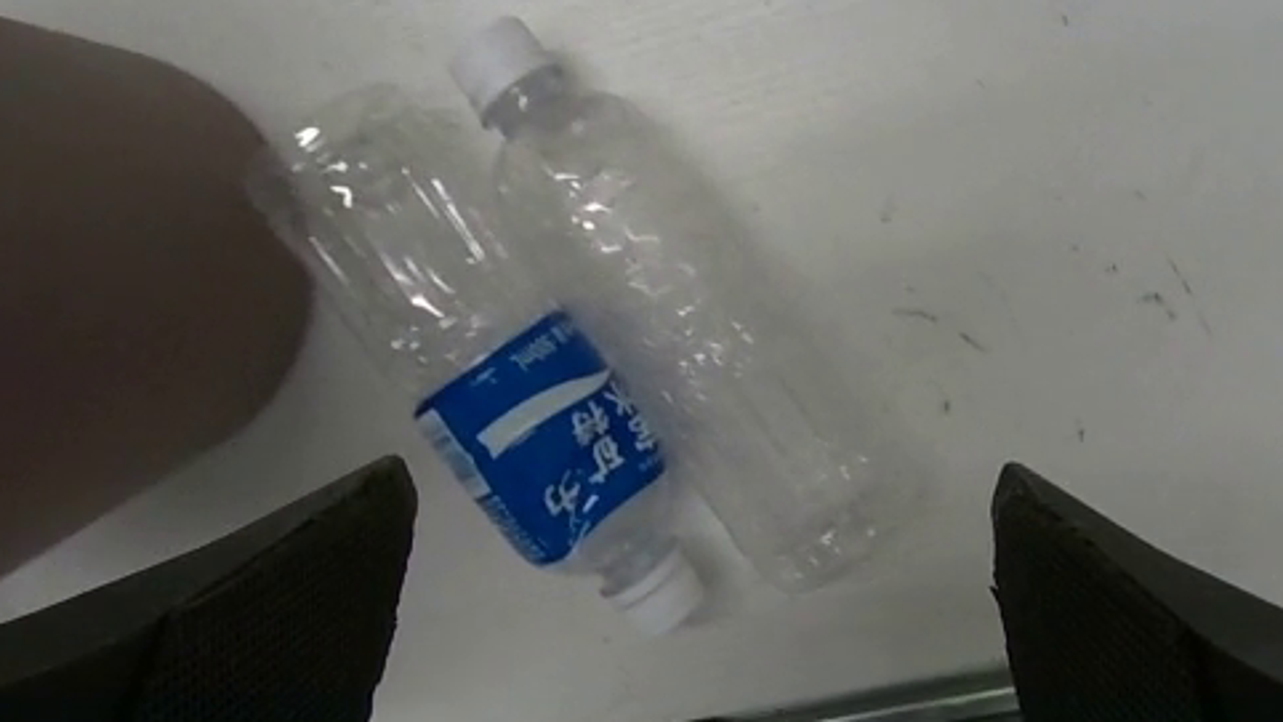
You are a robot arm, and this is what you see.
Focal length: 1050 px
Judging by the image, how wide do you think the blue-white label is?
approx. 6.0cm

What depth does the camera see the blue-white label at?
approx. 34.0cm

